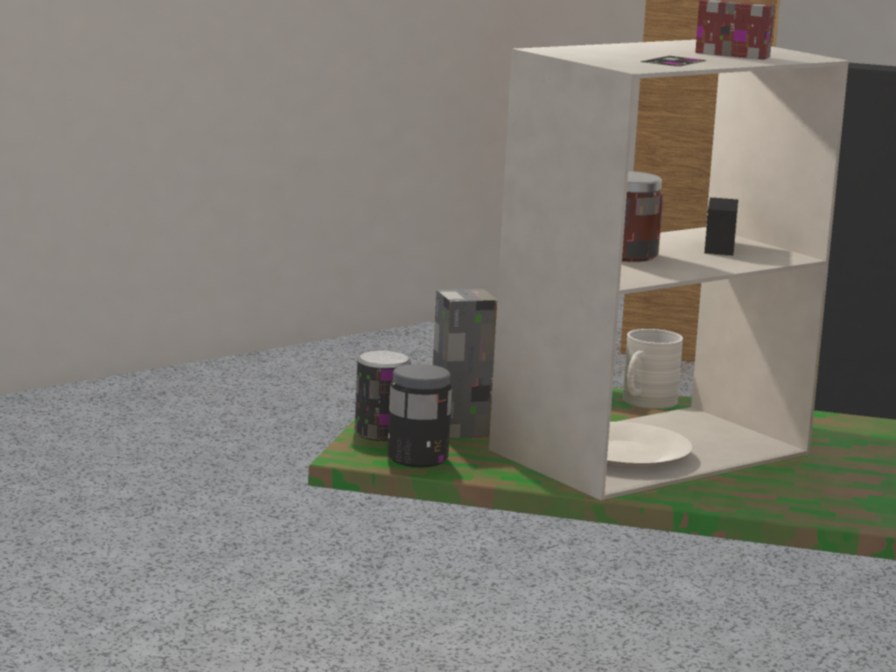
Please identify which of the surface at [339, 154] and the card located at [673, 60] is nearest the camera.
the card located at [673, 60]
Depth to the mug located at [652, 368], please. Roughly is fine.
10 ft
What's the range from the camera to the box located at [734, 29]? Roughly is fine.
9 ft
How far away does the plate located at [643, 445] sit from the point where this was shot? Roughly is fine.
9 ft
Give me the direct distance from the box located at [734, 29] to the surface at [290, 16]. Roughly is fine.
9 ft
